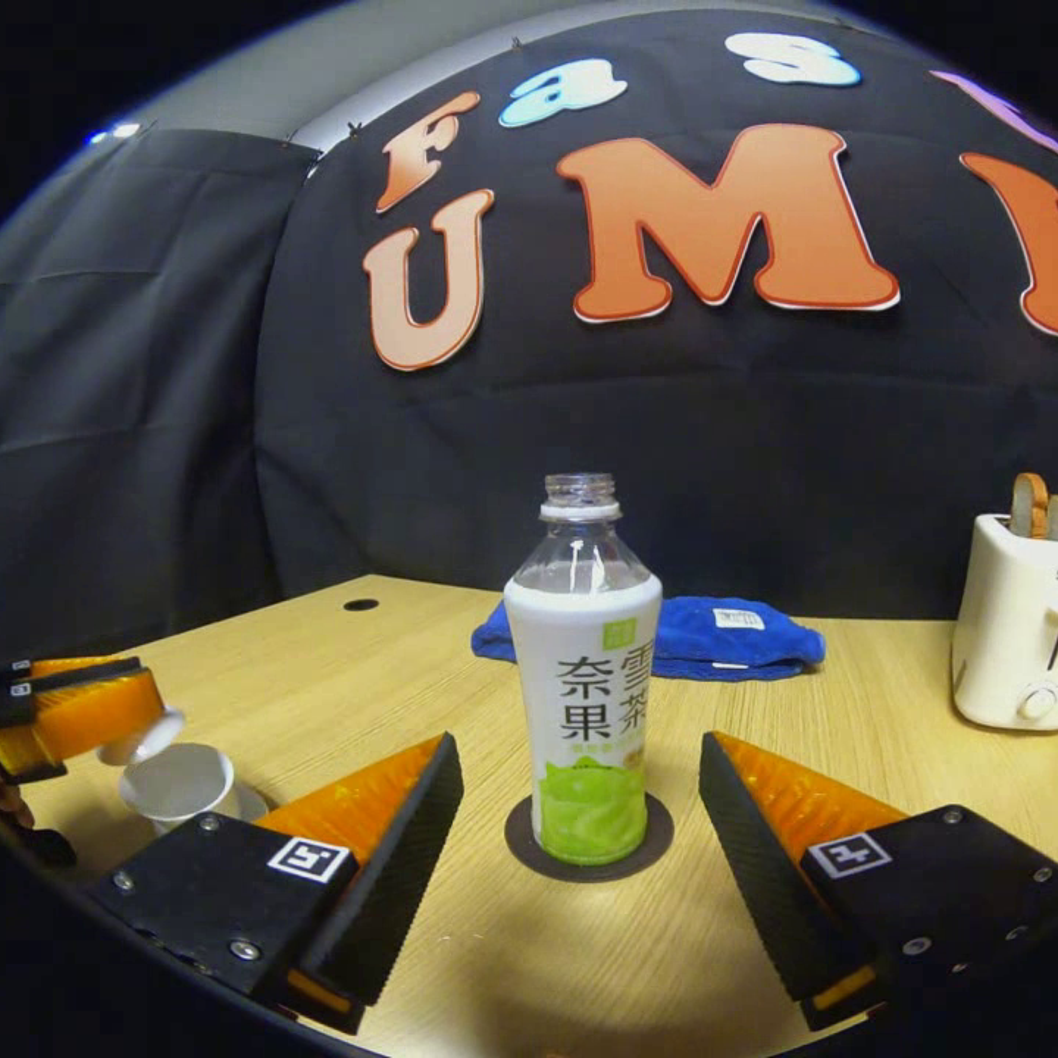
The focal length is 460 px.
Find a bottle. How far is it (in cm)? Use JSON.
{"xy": [579, 589], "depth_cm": 13.9}
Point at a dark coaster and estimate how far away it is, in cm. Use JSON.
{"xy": [659, 839], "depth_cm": 18.9}
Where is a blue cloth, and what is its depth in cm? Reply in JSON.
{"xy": [729, 629], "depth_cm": 38.6}
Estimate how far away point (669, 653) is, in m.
0.384
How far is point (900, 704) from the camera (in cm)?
27.1
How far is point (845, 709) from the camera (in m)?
0.284
